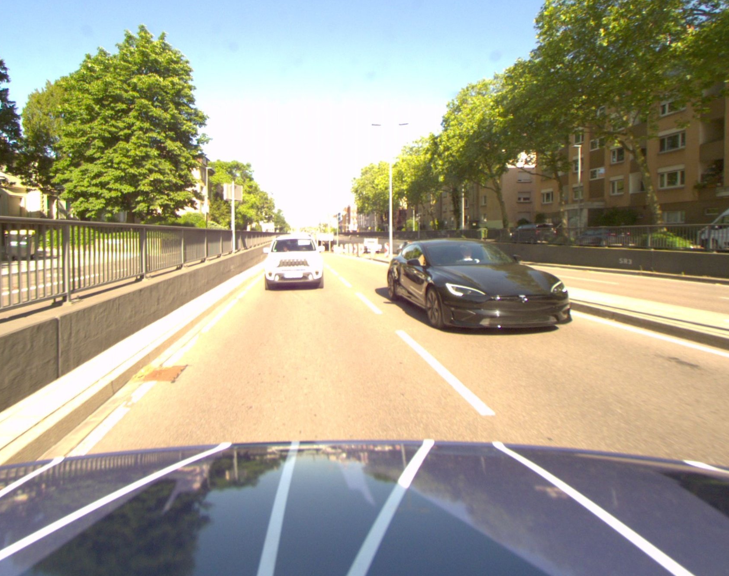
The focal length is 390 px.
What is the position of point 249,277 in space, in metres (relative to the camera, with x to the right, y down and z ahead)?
(-4.77, -0.42, 15.52)

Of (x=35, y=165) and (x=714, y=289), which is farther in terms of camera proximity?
(x=35, y=165)

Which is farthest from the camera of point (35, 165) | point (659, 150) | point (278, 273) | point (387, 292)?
point (659, 150)

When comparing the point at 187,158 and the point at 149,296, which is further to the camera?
the point at 187,158

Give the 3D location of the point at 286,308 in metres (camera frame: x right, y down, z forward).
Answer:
(-1.96, 0.49, 9.45)

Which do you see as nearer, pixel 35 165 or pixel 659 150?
pixel 35 165

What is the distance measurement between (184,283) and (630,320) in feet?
26.8

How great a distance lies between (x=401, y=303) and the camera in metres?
8.74

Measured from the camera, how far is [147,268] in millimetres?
6786

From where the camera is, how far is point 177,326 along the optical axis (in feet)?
22.2

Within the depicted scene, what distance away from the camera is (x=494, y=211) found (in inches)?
2363

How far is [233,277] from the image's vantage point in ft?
46.5

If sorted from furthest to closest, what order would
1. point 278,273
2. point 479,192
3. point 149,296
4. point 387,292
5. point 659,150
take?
point 479,192, point 659,150, point 278,273, point 387,292, point 149,296

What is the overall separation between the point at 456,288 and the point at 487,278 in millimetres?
833

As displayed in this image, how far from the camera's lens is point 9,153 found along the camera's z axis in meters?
20.1

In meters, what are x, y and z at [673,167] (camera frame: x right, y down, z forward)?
(22.21, -9.08, 32.75)

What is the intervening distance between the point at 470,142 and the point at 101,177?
3172cm

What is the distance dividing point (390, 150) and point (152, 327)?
21370mm

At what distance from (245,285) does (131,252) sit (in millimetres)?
7451

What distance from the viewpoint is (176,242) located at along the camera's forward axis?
8.44 metres

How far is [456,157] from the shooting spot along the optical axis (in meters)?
41.5

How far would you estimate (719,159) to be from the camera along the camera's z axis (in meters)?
30.0

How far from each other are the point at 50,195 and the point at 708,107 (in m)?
49.5
